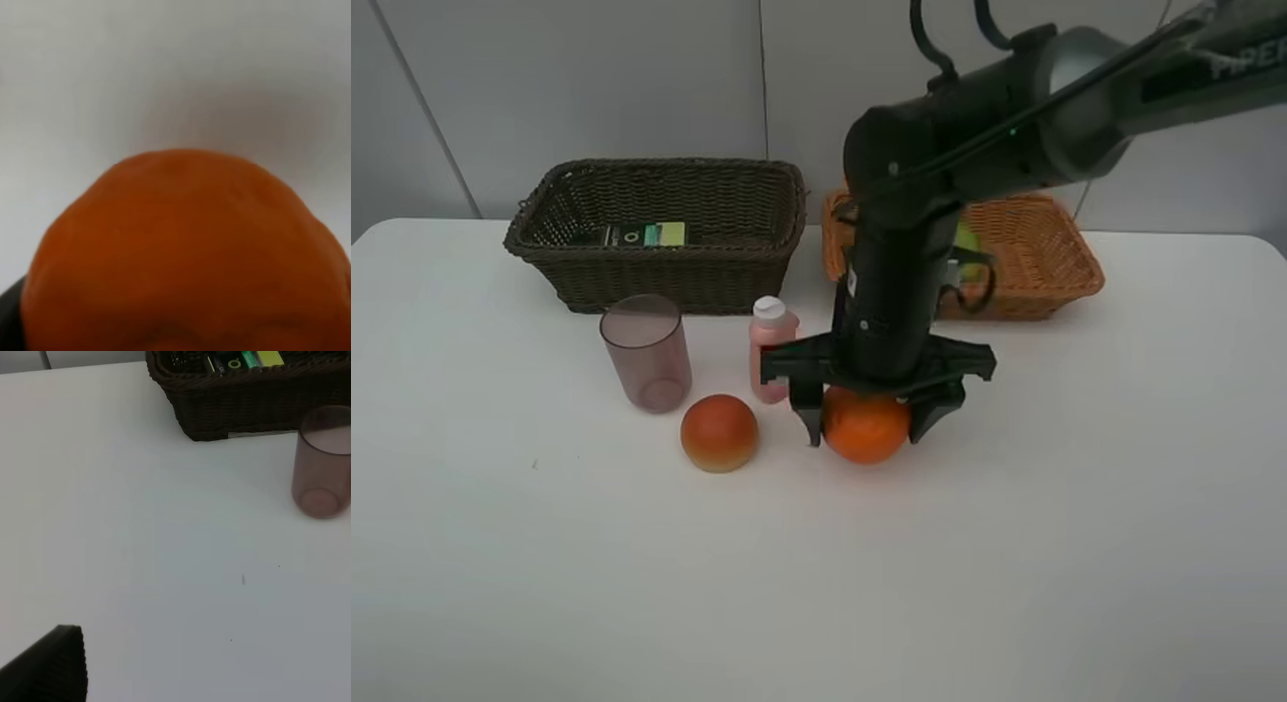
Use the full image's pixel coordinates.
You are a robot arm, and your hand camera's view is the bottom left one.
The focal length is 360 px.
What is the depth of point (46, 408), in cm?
54.5
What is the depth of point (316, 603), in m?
0.338
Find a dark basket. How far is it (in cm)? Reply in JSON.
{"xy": [270, 402], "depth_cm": 43.7}
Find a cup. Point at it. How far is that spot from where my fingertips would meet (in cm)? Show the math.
Where the fingertips would meet: at (232, 640), depth ≈ 10.2 cm
Cup: at (333, 461), depth ≈ 32.3 cm
Forward = object depth - fingertip depth = 32.3 - 10.2 = 22.1 cm
Right of the fingertips ≈ 10.4 cm
Down from the fingertips ≈ -8.0 cm
Distance = sqrt(forward^2 + right^2 + down^2) = sqrt(22.1^2 + 10.4^2 + (-8.0)^2) = 25.7 cm
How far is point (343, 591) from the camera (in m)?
0.345
